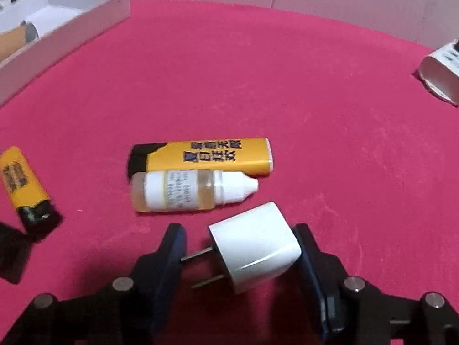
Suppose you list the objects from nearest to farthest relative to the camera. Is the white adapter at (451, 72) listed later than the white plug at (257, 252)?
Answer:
yes
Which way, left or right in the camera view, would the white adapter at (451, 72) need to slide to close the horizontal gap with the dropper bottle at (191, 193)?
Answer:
left
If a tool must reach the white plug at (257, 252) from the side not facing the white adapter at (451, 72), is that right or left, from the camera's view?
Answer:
left
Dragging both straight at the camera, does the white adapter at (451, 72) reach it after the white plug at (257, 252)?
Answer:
yes
